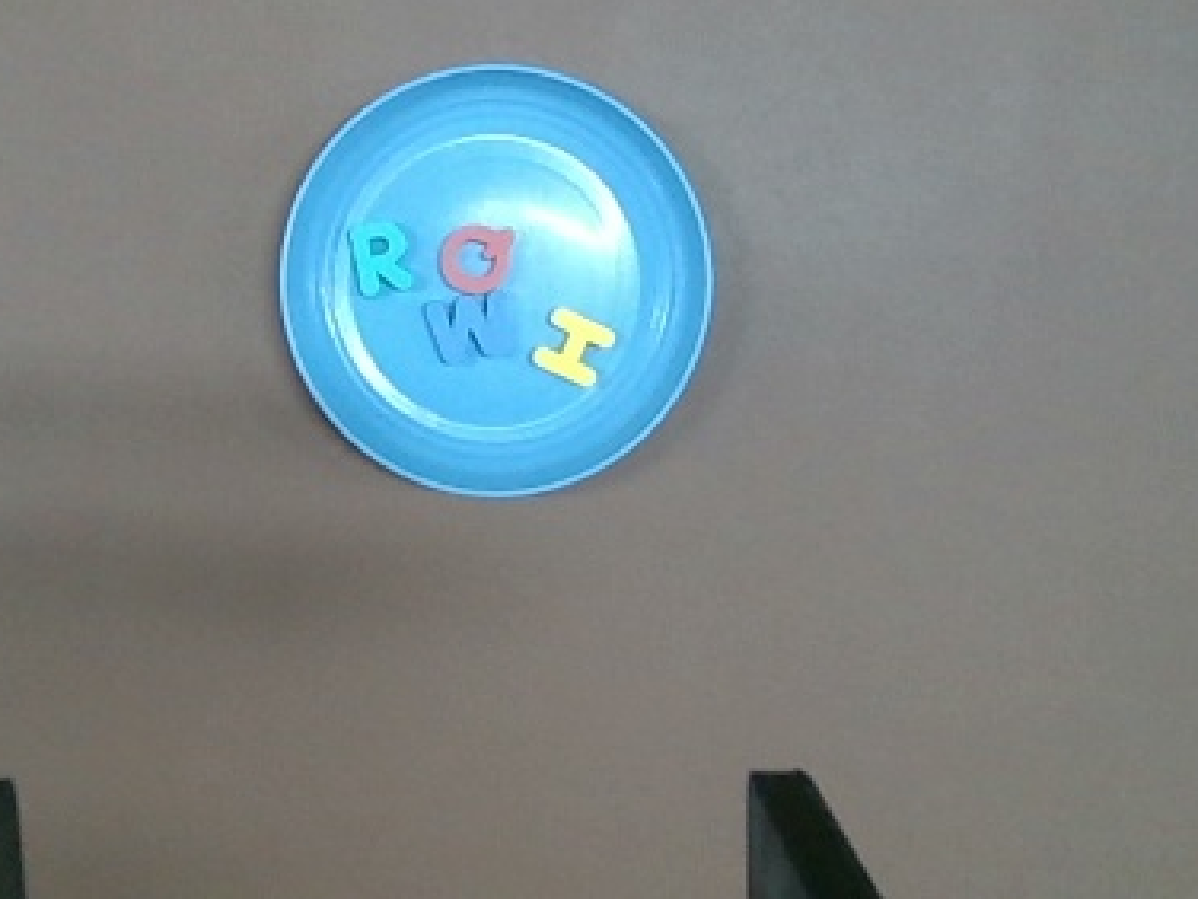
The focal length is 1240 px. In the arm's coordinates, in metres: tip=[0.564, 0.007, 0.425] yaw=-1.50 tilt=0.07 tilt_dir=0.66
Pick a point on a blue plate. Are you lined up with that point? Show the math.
Blue plate: pixel (492, 425)
Going straight down, the gripper lands at: (472, 417)
Gap right in the picture ~ 0.010 m
Gap up in the picture ~ -0.004 m
Picture right, in the arm's axes = (cos(yaw), sin(yaw)) = (cos(-1.50), sin(-1.50)) = (0.071, -0.997)
Picture up, in the arm's axes = (-sin(yaw), cos(yaw)) = (0.997, 0.071)
Move = gap right * picture right + gap up * picture up = 0.010 * (0.071, -0.997) + (-0.004) * (0.997, 0.071) = (-0.003, -0.010) m
Target = tip + move = (0.564, 0.007) + (-0.003, -0.010) = (0.561, -0.003) m
Length of the move = sqrt((-0.003)**2 + (-0.010)**2) = 0.010 m
Lined up (within 0.02 m)? 0.010 < 0.02, so yes
